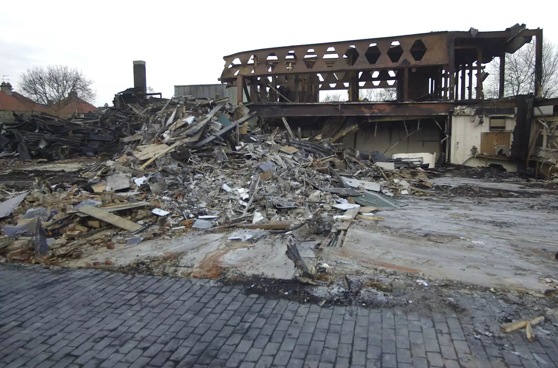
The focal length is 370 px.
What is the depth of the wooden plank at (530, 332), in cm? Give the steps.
Edge pixels: (527, 322), (534, 340)
Real span ≈ 16.5 cm
Apparent span = sqrt((534 - 527)^2 + (340 - 322)^2) = 19 px
Depth = focal length * real span / apparent span = 370 * 16.5 / 19 = 321.3 cm
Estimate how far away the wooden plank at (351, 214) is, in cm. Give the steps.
Edge pixels: (343, 214), (359, 210)
Real span ≈ 32.5 cm
Apparent span = sqrt((359 - 343)^2 + (214 - 210)^2) = 16 px
Depth = focal length * real span / apparent span = 370 * 32.5 / 16 = 751.6 cm
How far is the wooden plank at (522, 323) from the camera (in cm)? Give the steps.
Edge pixels: (501, 329), (544, 318)
Real span ≈ 39.1 cm
Apparent span = sqrt((544 - 501)^2 + (329 - 318)^2) = 44 px
Depth = focal length * real span / apparent span = 370 * 39.1 / 44 = 328.8 cm
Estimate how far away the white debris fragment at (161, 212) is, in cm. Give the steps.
Edge pixels: (152, 209), (167, 215)
Real span ≈ 32.1 cm
Apparent span = sqrt((167 - 152)^2 + (215 - 209)^2) = 16 px
Depth = focal length * real span / apparent span = 370 * 32.1 / 16 = 742.3 cm
